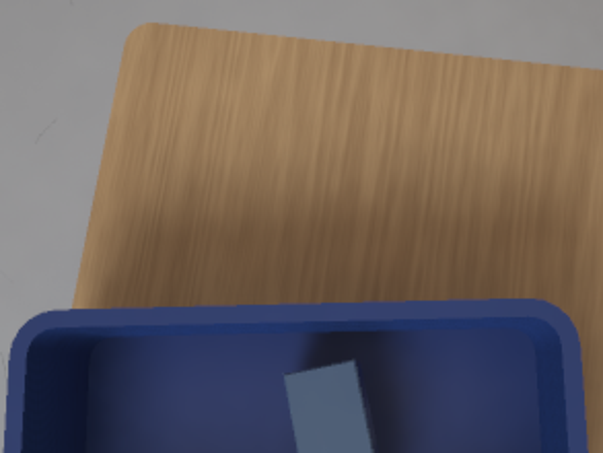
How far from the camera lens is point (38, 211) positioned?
16.07 inches

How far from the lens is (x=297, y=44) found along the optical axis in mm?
408

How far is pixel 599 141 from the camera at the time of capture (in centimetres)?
38.0

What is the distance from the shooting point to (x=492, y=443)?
0.359 metres
